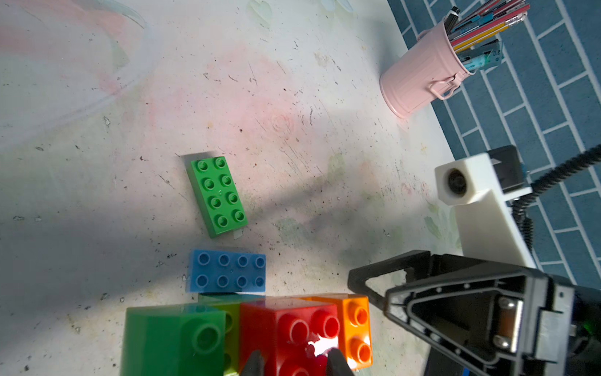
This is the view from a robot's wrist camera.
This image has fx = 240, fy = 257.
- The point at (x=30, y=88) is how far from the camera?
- 183 mm.
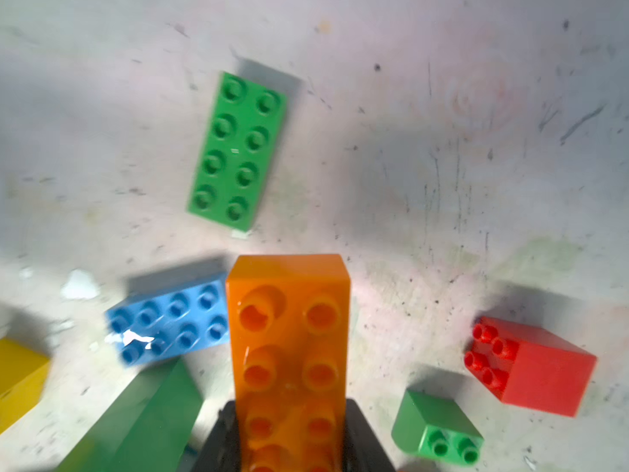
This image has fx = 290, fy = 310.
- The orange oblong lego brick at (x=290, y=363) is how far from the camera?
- 75 mm.
